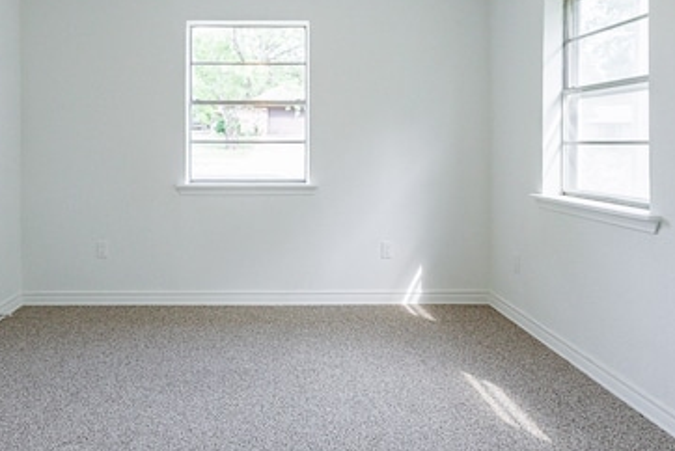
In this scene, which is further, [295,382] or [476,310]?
[476,310]

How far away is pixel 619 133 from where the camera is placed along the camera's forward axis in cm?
316

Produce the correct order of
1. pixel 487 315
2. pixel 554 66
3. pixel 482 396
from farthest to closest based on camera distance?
pixel 487 315
pixel 554 66
pixel 482 396

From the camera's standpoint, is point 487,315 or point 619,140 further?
point 487,315

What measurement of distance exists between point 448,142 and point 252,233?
1.59 metres

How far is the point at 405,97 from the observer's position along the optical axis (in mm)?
4397

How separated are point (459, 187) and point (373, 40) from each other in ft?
4.12

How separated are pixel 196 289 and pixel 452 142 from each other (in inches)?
85.7

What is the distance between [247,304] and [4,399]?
1949 millimetres

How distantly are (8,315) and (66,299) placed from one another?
42cm

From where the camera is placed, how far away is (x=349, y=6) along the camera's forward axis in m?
4.26

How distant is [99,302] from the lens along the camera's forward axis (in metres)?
4.23

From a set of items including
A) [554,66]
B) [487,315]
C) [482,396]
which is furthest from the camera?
[487,315]

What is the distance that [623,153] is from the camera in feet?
10.3

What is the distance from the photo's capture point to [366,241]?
4.47 m

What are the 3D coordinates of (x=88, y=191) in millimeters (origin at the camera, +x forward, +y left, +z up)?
(4128, 1828, 248)

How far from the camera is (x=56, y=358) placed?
3.16 m

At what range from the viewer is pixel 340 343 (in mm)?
3636

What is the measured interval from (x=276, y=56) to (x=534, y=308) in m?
2.44

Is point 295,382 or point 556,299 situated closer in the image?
point 295,382

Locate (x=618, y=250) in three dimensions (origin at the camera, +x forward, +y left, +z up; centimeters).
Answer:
(303, -130, -10)

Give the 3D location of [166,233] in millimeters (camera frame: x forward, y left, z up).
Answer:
(4261, 1266, -62)

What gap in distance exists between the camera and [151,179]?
4193mm
